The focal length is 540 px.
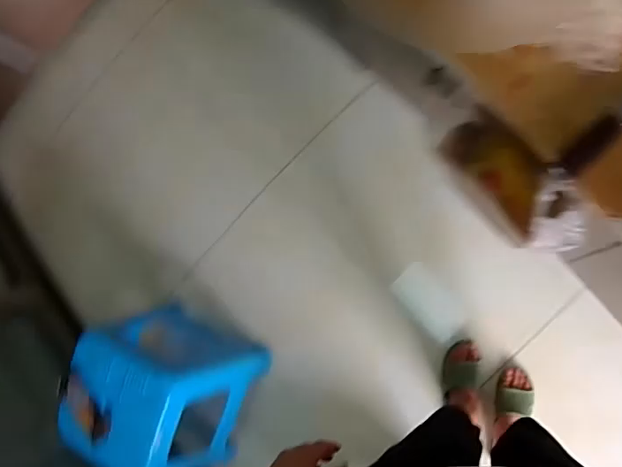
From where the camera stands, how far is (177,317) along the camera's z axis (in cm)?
149.7

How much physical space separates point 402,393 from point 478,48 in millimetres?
1006

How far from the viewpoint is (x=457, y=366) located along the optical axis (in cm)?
131.0

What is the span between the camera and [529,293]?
4.132ft

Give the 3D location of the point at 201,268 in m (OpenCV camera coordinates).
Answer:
(-0.324, 0.094, 1.578)

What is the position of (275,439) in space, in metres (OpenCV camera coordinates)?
(-0.111, 0.555, 1.414)

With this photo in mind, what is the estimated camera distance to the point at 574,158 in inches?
21.16

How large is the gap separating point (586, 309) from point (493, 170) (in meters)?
0.70

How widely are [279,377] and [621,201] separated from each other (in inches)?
43.64

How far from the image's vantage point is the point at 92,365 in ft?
3.89

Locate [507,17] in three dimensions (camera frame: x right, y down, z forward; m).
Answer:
(0.220, -0.267, 0.586)

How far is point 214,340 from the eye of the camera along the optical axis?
144.5 centimetres

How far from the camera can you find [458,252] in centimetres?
133.8

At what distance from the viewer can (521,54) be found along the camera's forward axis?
58.6cm

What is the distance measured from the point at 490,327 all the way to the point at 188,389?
76.5 cm

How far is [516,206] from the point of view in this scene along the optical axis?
2.327 ft
